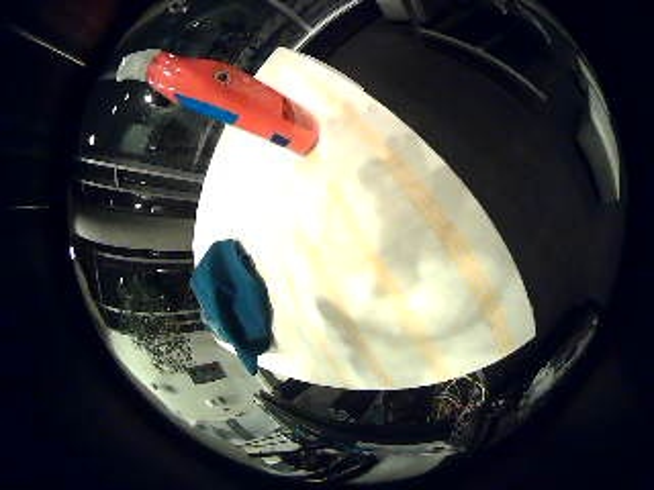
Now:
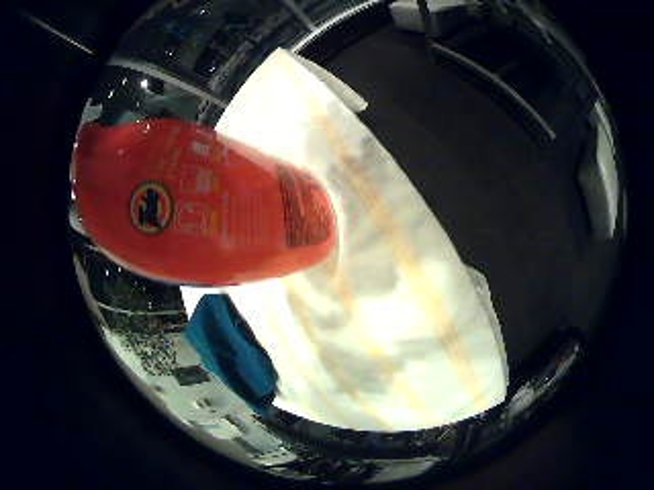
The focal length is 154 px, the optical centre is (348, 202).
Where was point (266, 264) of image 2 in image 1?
[270, 116]
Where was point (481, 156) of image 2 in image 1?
[475, 125]
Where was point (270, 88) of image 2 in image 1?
[276, 75]
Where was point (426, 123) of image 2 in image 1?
[420, 101]
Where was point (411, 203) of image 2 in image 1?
[365, 101]
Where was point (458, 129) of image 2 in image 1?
[451, 103]
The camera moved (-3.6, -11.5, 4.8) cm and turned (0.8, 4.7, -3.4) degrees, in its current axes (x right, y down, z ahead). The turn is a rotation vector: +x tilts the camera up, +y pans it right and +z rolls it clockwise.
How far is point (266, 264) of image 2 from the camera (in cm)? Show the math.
Match in image 1: (270, 116)
Lens distortion: too large to triangulate
Estimated depth ~ 7.0 cm
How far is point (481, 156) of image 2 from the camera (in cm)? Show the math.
Match in image 1: (475, 125)
Lens distortion: too large to triangulate
Estimated depth ~ 57.2 cm
